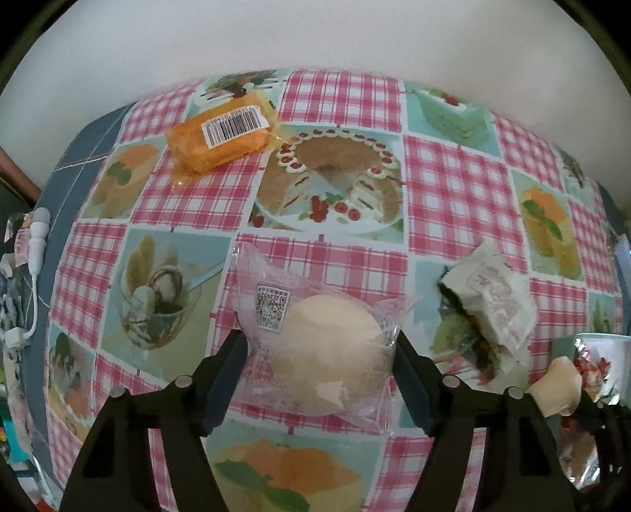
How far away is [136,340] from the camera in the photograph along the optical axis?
14.3cm

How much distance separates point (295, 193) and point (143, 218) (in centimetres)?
14.6

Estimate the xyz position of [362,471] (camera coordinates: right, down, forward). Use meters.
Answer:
(0.031, 0.137, 0.107)

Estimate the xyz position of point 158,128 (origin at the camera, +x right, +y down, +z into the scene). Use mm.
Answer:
(-196, -164, 227)

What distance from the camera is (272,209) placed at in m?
0.178

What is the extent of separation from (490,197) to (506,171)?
2.14 inches

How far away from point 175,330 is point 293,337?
4.14 inches

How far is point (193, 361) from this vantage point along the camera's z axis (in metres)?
0.138

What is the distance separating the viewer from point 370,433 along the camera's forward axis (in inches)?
4.66

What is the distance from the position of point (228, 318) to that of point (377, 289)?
100mm

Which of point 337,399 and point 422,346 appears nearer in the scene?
point 337,399

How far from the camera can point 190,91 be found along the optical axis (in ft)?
0.754

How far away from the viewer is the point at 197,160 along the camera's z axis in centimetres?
17.2

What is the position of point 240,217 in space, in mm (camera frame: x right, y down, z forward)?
(-57, -30, 177)

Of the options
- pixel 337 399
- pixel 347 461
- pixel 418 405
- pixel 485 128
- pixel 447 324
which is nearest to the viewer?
pixel 418 405

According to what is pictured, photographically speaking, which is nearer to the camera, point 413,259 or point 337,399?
point 337,399

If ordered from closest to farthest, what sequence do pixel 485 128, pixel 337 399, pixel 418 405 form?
pixel 418 405, pixel 337 399, pixel 485 128

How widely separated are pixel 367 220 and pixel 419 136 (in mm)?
114

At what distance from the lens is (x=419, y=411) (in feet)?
0.207

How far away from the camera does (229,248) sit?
0.551 ft

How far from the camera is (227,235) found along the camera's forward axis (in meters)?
0.172

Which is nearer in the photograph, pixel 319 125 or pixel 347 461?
pixel 347 461
